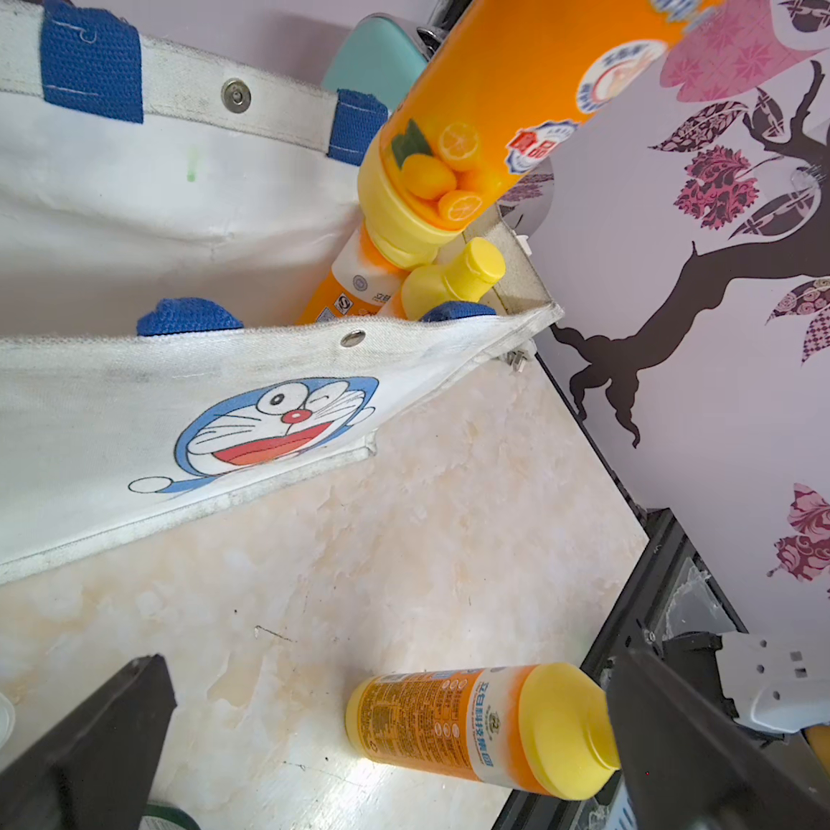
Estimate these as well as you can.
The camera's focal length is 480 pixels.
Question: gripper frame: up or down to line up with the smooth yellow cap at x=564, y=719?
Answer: Down.

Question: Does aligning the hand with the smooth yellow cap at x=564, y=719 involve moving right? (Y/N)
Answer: Y

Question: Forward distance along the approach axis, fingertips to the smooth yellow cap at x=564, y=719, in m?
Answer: Approx. 0.076 m.

